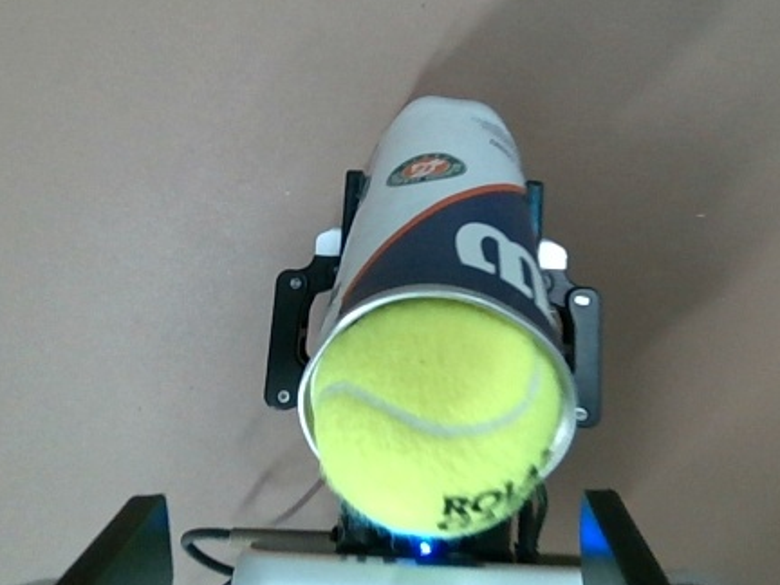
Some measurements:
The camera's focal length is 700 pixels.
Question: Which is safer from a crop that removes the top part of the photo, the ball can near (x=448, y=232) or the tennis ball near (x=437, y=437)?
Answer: The tennis ball.

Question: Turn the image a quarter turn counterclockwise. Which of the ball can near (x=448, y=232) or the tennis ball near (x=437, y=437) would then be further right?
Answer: The tennis ball.

